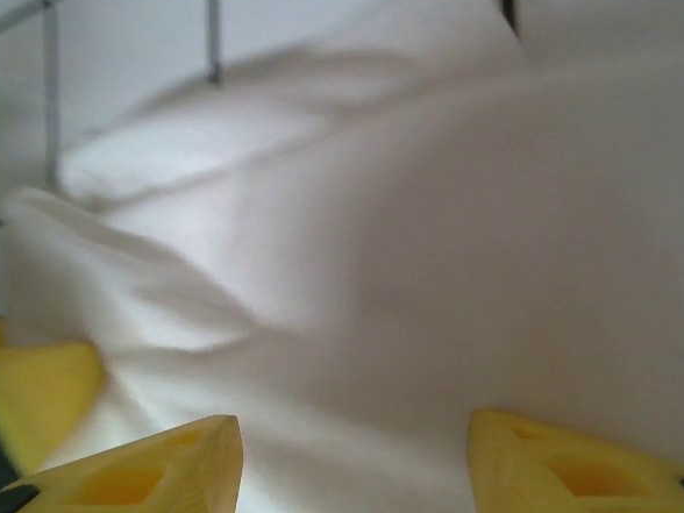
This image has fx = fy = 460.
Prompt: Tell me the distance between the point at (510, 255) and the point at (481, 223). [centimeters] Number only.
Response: 1.1

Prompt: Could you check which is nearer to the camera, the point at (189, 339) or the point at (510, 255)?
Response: point at (510, 255)

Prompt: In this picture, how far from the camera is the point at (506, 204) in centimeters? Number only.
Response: 11.8

